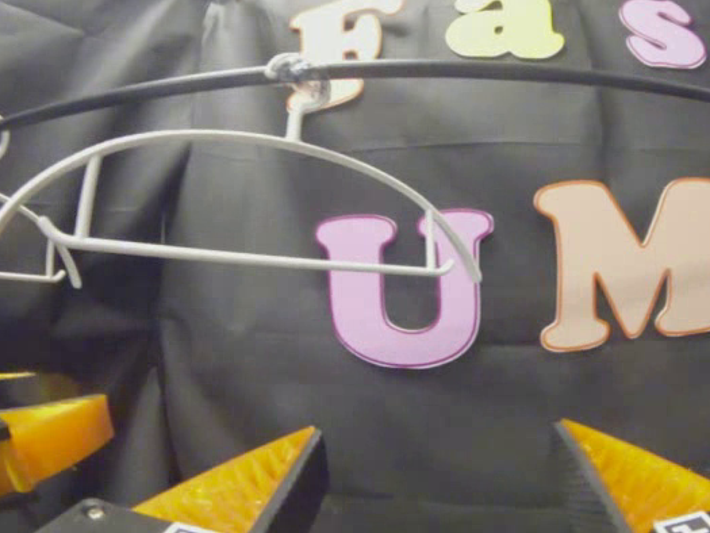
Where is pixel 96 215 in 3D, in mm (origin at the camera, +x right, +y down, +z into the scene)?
(-479, -98, 686)

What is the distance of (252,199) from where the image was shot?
2.641 ft

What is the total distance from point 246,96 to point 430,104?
0.399 m

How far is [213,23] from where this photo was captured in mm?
941

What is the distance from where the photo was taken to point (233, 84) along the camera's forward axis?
1.088 ft

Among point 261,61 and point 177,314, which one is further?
point 261,61

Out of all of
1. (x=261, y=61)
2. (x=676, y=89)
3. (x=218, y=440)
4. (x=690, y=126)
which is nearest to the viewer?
(x=676, y=89)

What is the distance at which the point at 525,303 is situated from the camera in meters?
0.648

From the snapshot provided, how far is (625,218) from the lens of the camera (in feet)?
1.953

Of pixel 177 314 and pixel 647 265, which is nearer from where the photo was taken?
pixel 647 265

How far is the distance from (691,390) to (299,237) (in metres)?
0.761

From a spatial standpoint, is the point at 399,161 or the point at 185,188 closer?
the point at 399,161

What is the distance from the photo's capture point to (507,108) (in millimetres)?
678

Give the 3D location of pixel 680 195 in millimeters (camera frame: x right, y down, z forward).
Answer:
(541, -135, 564)

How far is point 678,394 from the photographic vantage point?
1.784 ft

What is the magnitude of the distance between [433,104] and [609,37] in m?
0.418

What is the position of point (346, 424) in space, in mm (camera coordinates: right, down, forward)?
(-23, 315, 720)

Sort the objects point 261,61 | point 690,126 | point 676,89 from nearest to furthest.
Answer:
point 676,89, point 690,126, point 261,61

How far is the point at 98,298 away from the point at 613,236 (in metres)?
0.902

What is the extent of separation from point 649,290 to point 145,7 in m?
1.208

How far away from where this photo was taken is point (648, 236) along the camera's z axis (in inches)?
22.86

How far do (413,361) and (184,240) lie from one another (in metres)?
0.497

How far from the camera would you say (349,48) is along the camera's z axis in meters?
0.784
